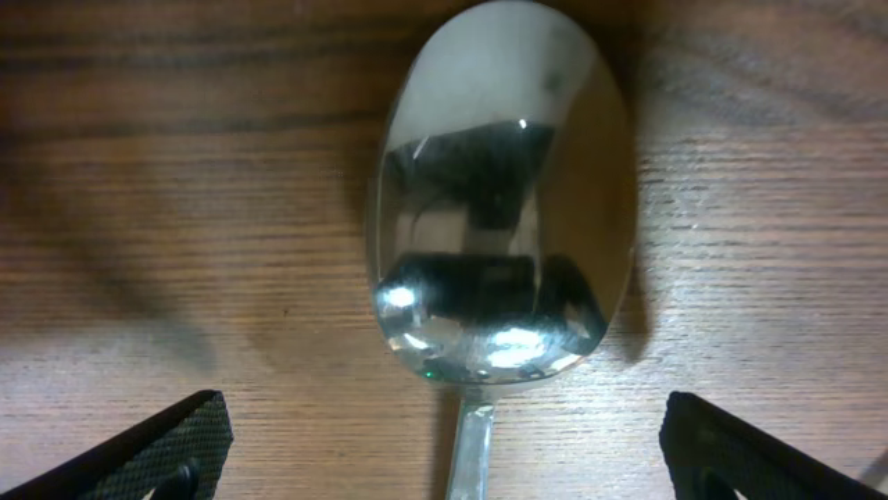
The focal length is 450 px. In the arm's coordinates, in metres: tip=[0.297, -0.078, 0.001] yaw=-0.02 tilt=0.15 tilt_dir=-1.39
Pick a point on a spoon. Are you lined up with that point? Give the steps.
Spoon: pixel (501, 228)
Spot straight below the gripper: (438, 369)
Error right in the picture ≈ 0.009 m
Error up in the picture ≈ 0.047 m
Picture right, in the arm's axes = (cos(yaw), sin(yaw)) = (cos(-0.02), sin(-0.02)) = (1.000, -0.020)
Picture up, in the arm's axes = (-sin(yaw), cos(yaw)) = (0.020, 1.000)
Move = error right · picture right + error up · picture up = 0.009 · (1.000, -0.020) + 0.047 · (0.020, 1.000) = (0.010, 0.047) m
Goal = tip + move = (0.297, -0.078) + (0.010, 0.047) = (0.307, -0.031) m
Length of the move = √(0.010² + 0.047²) = 0.048 m
Lined up (within 0.02 m)? 0.048 ≥ 0.02, so no
